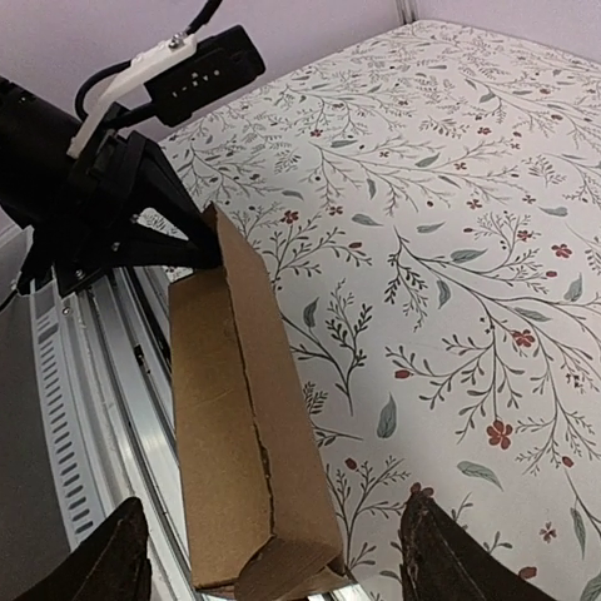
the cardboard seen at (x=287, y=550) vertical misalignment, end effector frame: Down: 4.6 centimetres.
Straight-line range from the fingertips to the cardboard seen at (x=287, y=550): 5.0 centimetres.
